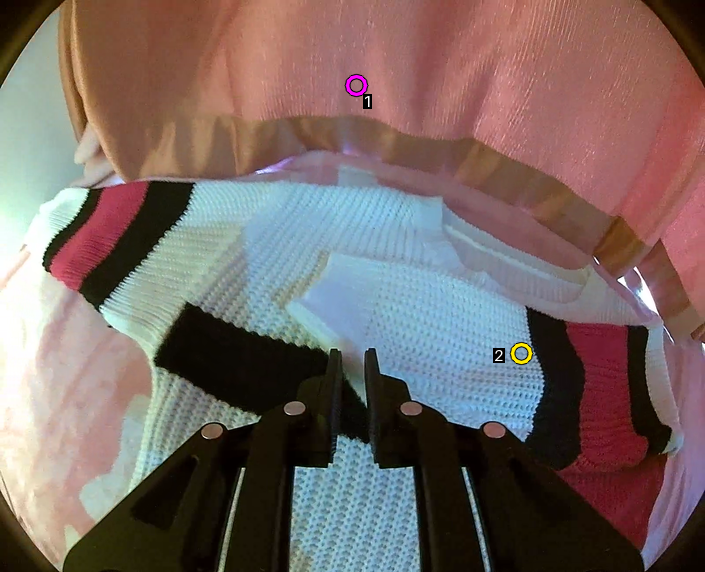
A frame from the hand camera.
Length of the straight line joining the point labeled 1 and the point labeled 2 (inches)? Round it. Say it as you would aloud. Nine inches.
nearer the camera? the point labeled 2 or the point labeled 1 The point labeled 2.
